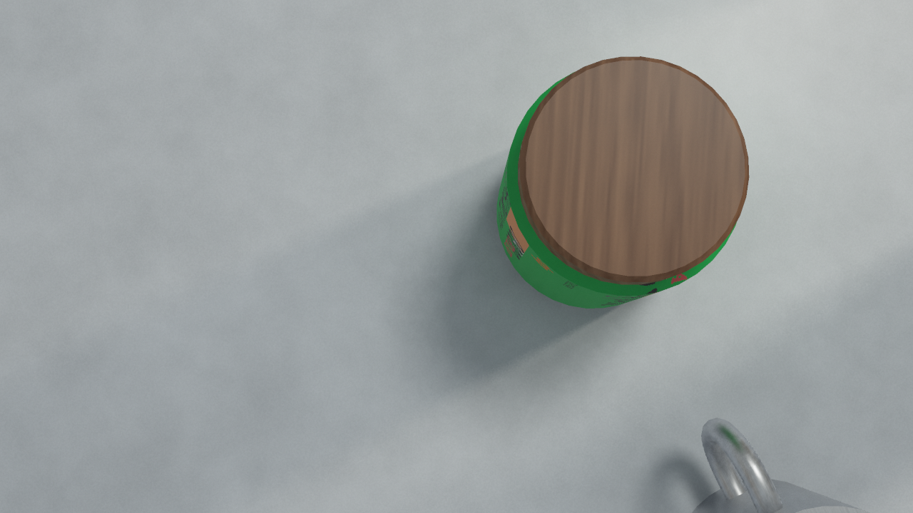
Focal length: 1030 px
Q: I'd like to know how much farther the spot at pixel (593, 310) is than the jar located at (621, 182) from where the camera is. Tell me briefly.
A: The spot at pixel (593, 310) is farther by 11.5 centimetres.
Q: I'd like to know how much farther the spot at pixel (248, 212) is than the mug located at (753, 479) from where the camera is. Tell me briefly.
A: The spot at pixel (248, 212) is farther by 8.7 centimetres.
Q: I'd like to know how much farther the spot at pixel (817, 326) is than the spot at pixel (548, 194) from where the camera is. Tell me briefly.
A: The spot at pixel (817, 326) is farther by 11.5 centimetres.
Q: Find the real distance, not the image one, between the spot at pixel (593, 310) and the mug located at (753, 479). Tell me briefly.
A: About 11.3 centimetres, straight-line.
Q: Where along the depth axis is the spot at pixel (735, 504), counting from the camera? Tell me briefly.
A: 42.6 centimetres.
